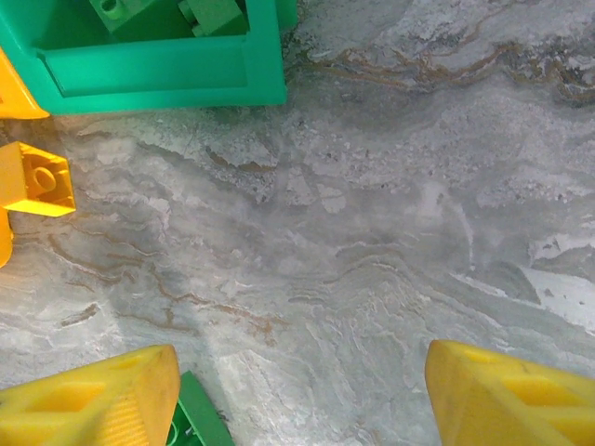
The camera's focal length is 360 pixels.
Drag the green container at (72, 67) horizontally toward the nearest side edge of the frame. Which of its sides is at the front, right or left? left
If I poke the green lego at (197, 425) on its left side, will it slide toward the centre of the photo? yes
